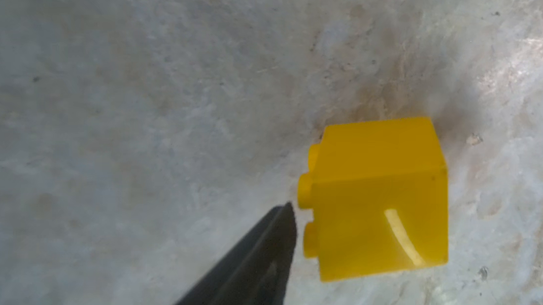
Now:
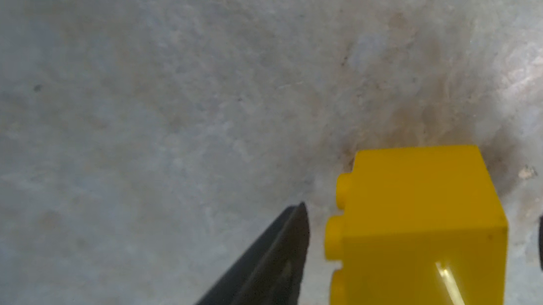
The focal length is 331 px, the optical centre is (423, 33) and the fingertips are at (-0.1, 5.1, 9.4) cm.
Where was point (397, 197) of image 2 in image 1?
[359, 155]
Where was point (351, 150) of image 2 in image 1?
[321, 125]
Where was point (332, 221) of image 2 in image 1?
[303, 177]
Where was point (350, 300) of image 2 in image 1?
[320, 243]
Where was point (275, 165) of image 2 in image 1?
[254, 141]
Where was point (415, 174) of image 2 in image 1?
[375, 139]
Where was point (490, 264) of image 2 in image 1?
[434, 203]
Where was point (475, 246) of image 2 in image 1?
[421, 187]
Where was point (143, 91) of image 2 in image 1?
[134, 79]
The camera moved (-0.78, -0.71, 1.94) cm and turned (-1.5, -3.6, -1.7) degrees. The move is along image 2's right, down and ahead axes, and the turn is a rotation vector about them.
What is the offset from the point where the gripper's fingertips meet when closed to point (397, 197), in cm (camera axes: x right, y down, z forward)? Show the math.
In image 1: (359, 155)
Lens distortion: small
Without the rotation = (359, 155) rotated by (1.5, 3.6, 1.7) degrees = (377, 142)
Shift in y = 142 − 197 = -55 px
Pixels from centre = 142 − 33 = 109 px
Depth = (focal length × move down − pixels from centre × move ahead) / shift = (331 × (-0.71) − 109 × 1.94) / (-55) = (-235.01 − 211.46) / (-55) = -446.47 / (-55) = 8.1 cm
Right of the camera ≈ -0.6 cm
Down from the camera ≈ 3.7 cm
Offset = (right, down, depth) − fingertips = (-0.6, 3.7, 8.1) − (-0.1, 5.1, 9.4) = (-0.5, -1.4, -1.3) cm
Is that point where the fingertips would close? maybe
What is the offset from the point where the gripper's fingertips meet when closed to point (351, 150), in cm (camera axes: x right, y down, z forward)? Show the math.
In image 1: (321, 125)
Lens distortion: small
Without the rotation = (321, 125) rotated by (1.5, 3.6, 1.7) degrees = (341, 112)
Shift in y = 112 − 150 = -38 px
Pixels from centre = 112 − 33 = 79 px
Depth = (focal length × move down − pixels from centre × move ahead) / shift = (331 × (-0.71) − 79 × 1.94) / (-38) = (-235.01 − 153.26) / (-38) = -388.27 / (-38) = 10.2 cm
Right of the camera ≈ -2.2 cm
Down from the camera ≈ 3.3 cm
Offset = (right, down, depth) − fingertips = (-2.2, 3.3, 10.2) − (-0.1, 5.1, 9.4) = (-2.1, -1.8, 0.8) cm
Is that point where the fingertips would close? no
